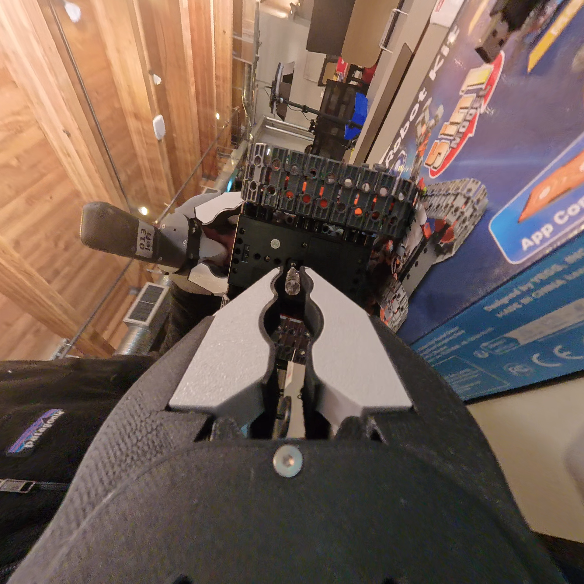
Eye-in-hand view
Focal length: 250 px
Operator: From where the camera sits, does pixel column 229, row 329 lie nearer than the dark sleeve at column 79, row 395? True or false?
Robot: true
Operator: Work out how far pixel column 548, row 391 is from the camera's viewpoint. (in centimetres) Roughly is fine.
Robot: I'd say 12 centimetres.
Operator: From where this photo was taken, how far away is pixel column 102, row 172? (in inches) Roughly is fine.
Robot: Roughly 102 inches.
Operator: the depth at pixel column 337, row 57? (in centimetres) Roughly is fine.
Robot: I'd say 456 centimetres.
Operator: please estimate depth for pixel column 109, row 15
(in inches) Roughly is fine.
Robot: Depth: 98 inches.
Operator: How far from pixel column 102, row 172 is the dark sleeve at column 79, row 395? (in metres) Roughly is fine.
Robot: ~3.16 metres
